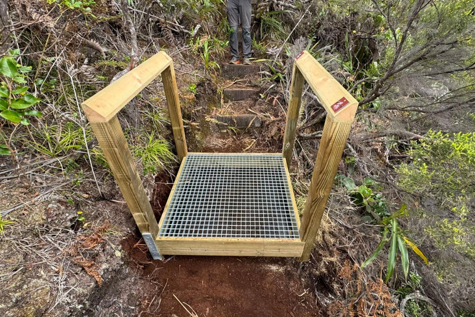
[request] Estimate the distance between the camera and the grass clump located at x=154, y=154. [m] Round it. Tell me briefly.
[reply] Estimated at 1.9 m.
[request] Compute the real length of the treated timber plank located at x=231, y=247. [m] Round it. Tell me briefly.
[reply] About 0.9 m.
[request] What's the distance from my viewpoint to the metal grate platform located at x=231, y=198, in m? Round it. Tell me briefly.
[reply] Maybe 1.8 m.
